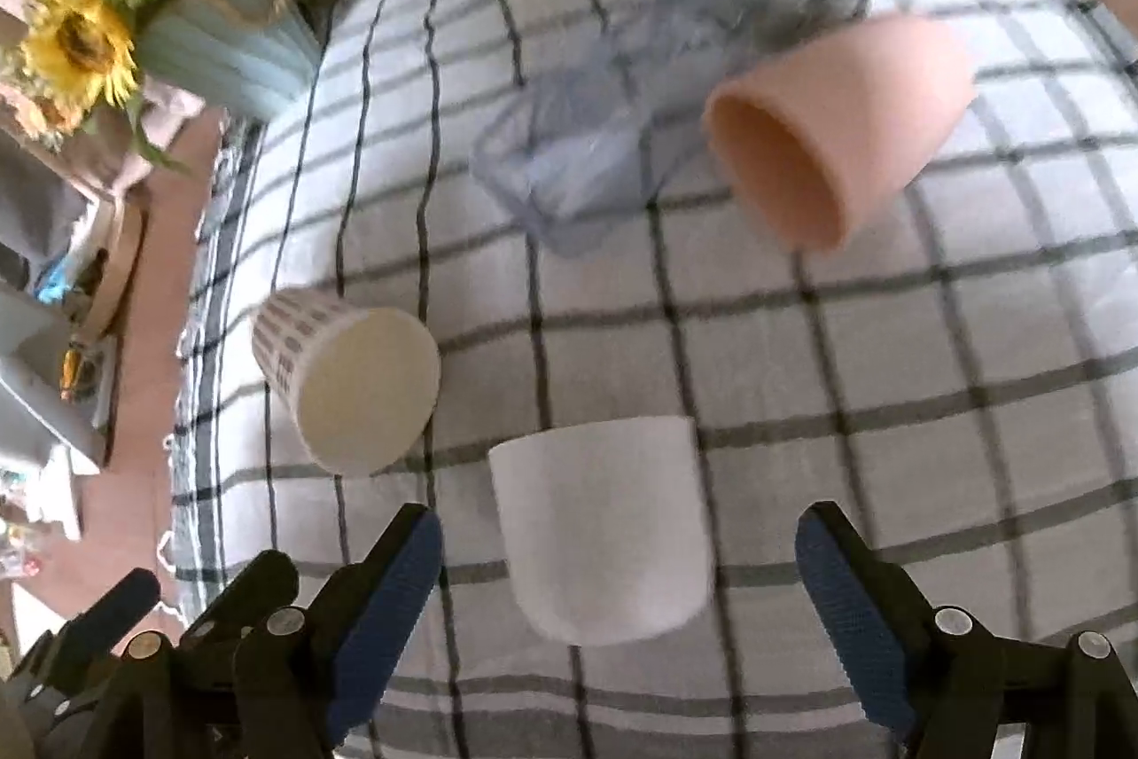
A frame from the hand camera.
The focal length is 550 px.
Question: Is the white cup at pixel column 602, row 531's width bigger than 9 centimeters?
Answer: no

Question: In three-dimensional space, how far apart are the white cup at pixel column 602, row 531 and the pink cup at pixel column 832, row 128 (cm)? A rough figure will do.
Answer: 14 centimeters

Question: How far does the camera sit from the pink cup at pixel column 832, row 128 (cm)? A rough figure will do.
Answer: 15 centimeters

